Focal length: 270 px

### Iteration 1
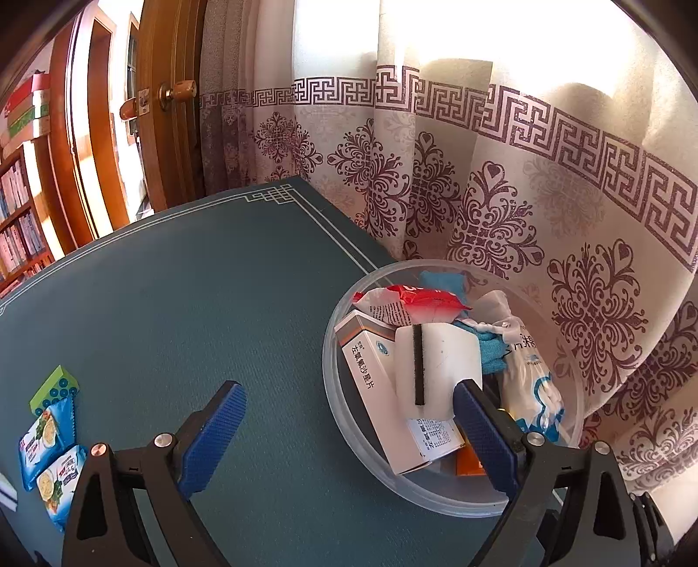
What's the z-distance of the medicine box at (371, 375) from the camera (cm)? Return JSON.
{"estimate_cm": 14.4}
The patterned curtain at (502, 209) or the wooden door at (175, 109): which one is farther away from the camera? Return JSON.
{"estimate": "wooden door"}
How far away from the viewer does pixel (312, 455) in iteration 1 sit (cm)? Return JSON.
{"estimate_cm": 15.5}
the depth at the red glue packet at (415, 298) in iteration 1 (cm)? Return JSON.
{"estimate_cm": 17.4}

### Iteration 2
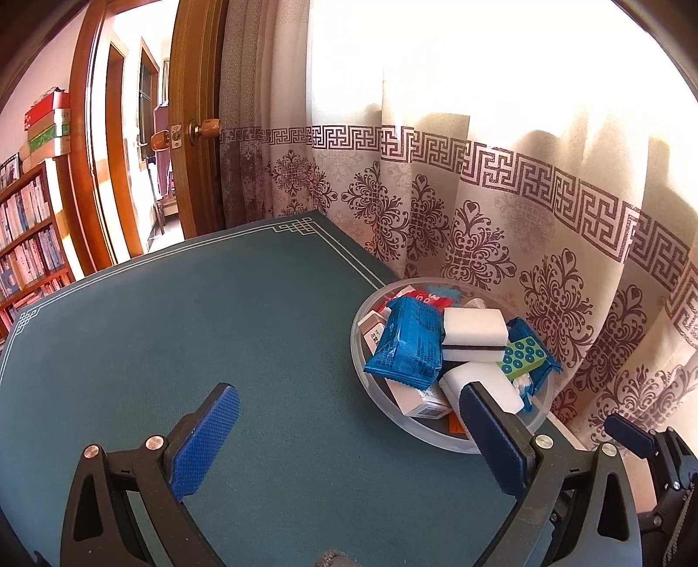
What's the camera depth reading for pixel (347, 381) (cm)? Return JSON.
{"estimate_cm": 25.2}
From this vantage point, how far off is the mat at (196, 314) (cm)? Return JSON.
{"estimate_cm": 30.2}
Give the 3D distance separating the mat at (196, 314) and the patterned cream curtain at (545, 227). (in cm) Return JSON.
{"estimate_cm": 42.5}
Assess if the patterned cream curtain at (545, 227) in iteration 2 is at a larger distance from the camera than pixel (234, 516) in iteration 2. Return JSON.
{"estimate": true}
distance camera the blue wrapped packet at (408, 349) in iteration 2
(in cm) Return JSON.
{"estimate_cm": 18.6}
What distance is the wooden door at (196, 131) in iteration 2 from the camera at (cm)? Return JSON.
{"estimate_cm": 45.3}
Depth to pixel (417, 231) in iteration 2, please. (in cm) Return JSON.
{"estimate_cm": 42.4}
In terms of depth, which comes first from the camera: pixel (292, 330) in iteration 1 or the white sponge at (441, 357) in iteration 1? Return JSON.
{"estimate": "white sponge at (441, 357) in iteration 1"}
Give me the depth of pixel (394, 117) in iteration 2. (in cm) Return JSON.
{"estimate_cm": 26.6}
